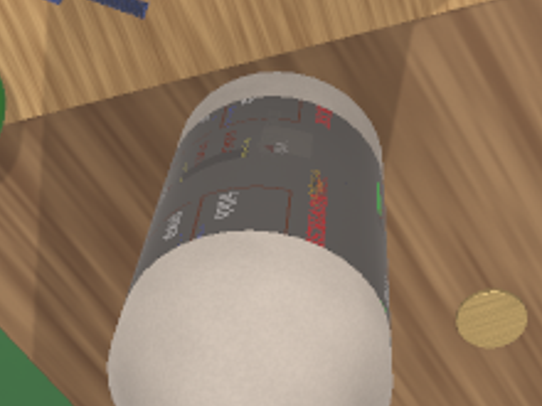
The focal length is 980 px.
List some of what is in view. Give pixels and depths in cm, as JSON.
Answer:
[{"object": "bottle", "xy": [254, 333], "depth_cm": 17.8}, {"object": "coin", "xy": [491, 318], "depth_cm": 29.4}]

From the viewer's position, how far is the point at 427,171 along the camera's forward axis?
271 mm

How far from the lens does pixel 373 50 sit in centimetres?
25.3

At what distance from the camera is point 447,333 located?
0.986 ft

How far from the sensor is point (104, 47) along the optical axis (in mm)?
256
